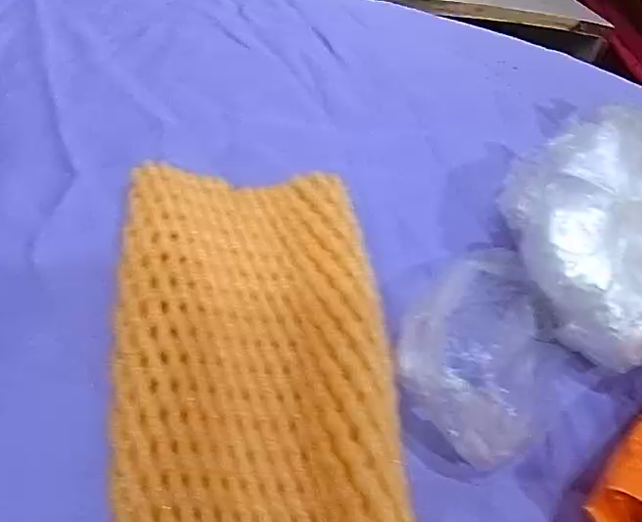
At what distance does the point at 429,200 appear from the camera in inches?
8.34

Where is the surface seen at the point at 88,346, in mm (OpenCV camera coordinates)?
(-58, 20, 142)

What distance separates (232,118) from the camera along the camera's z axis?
22.4 centimetres

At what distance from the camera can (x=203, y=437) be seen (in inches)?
4.47

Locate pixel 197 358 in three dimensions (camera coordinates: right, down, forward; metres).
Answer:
(-0.026, 0.020, 0.125)

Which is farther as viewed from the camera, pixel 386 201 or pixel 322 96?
pixel 322 96

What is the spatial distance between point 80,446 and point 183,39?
20.5cm

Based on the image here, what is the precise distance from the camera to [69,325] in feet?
0.476

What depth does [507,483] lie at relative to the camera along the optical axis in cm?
13.8

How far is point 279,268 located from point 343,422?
0.046 m

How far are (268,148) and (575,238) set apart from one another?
0.361ft

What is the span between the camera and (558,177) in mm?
163

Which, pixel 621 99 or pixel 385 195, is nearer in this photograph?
pixel 385 195

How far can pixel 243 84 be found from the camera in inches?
9.60

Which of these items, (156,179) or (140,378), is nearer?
(140,378)

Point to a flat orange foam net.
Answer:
(255, 434)

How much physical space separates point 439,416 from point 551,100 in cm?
23.5

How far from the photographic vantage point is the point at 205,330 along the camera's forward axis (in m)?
0.130
